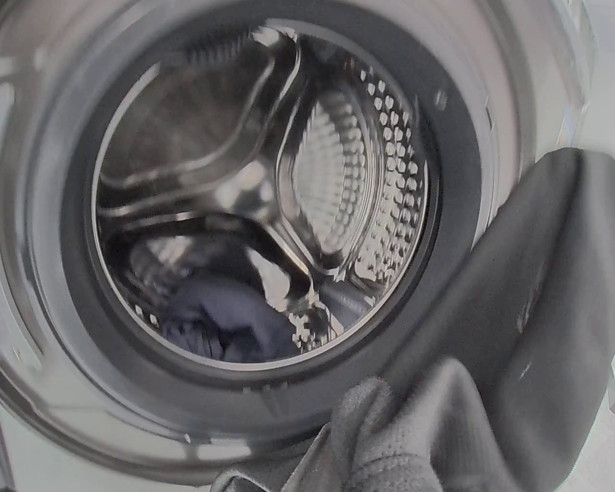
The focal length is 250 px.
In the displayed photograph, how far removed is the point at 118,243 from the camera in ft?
1.130

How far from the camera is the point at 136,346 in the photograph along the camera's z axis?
0.157 metres

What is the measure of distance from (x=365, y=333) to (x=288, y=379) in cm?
10.4

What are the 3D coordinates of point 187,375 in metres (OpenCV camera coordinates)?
(-0.104, 0.104, 0.185)

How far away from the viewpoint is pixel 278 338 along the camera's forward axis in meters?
0.292

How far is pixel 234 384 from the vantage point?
21.5cm

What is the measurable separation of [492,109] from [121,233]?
0.462m

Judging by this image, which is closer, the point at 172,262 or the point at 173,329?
the point at 173,329

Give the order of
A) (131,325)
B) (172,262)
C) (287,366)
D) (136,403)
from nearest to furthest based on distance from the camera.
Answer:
(136,403) < (131,325) < (287,366) < (172,262)

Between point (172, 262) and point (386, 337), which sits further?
point (172, 262)

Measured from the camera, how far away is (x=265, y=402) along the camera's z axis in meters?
0.212

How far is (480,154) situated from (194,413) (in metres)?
0.282

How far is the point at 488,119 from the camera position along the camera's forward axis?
0.493 ft

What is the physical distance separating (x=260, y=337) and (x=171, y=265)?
0.217 meters

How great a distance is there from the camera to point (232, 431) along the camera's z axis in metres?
0.161

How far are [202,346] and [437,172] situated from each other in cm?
31.6

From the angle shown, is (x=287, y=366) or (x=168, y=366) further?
(x=287, y=366)

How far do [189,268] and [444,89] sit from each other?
408 millimetres

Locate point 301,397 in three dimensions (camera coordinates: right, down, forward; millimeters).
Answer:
(-10, 151, 223)

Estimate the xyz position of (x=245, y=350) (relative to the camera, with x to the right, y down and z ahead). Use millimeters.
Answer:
(-73, 115, 267)

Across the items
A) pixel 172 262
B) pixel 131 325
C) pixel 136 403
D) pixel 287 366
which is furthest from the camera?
pixel 172 262

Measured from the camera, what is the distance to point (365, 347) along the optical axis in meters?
0.270

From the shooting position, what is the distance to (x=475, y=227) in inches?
7.53
